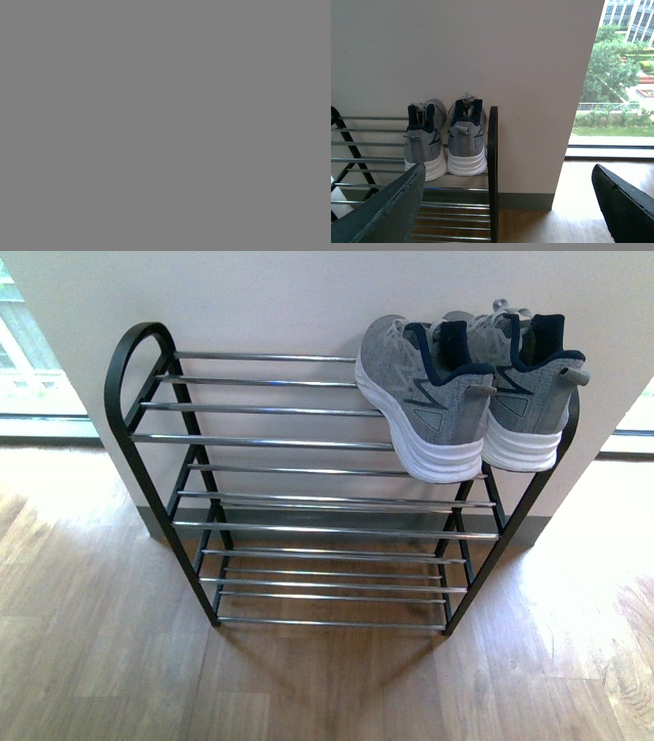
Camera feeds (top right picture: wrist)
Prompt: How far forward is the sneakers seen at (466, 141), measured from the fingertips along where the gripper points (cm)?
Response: 22.5 cm.

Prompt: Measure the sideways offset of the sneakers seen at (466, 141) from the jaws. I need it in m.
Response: Left: 0.056 m.

